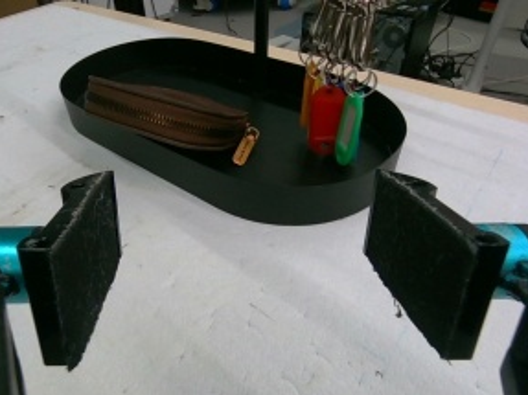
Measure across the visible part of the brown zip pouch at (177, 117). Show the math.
Actual size ≈ 12.4 cm
Edges: (86, 95), (254, 137)
Size in pixels = √((254 − 86)² + (137 − 95)²) = 173 px
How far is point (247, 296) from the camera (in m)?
0.204
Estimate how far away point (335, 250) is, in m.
0.222
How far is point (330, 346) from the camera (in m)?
0.181
